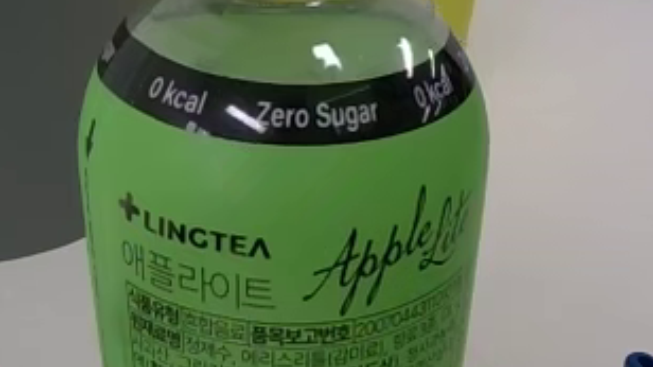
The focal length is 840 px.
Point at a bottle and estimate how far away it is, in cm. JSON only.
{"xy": [283, 202], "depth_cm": 10.3}
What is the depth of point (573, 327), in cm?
32.3
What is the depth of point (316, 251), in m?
0.106
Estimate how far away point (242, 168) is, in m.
0.103
